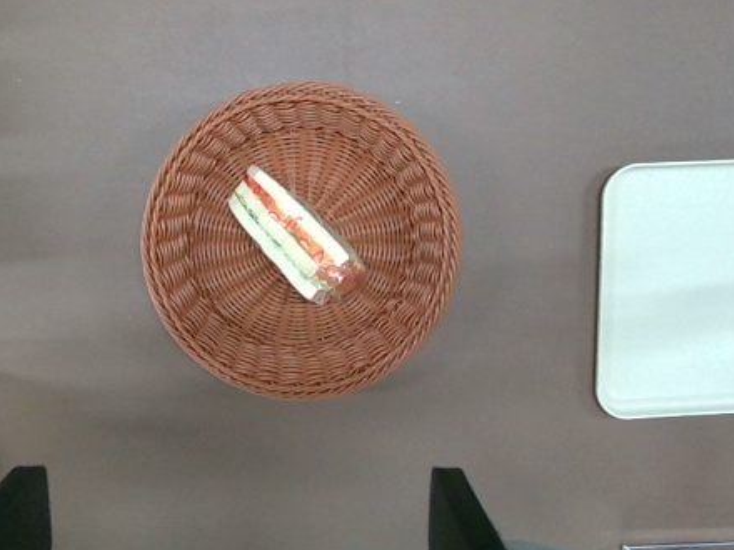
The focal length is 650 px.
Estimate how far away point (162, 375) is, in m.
0.64
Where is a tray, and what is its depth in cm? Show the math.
Position in the image: (713, 279)
Edges: (708, 160), (708, 414)
Size in the image = 414 - 160 = 254 px
Actual size ~ 25.5 cm
Depth = focal length * actual size / size in the image = 650 * 25.5 / 254 = 65.3 cm
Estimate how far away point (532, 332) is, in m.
0.64
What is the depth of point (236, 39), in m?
0.59
